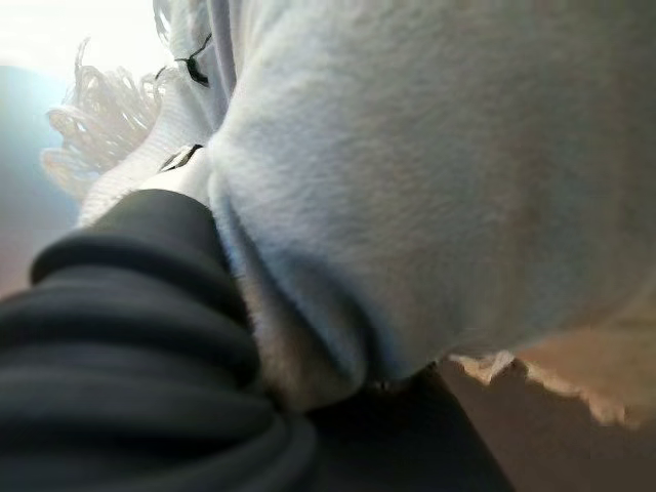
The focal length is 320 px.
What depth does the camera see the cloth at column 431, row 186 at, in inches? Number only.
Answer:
2.4
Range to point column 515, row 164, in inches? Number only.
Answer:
2.4
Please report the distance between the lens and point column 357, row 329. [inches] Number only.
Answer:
2.6
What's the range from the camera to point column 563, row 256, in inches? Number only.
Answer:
2.7
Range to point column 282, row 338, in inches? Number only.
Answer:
2.5
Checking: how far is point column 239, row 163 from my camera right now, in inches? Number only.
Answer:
2.5
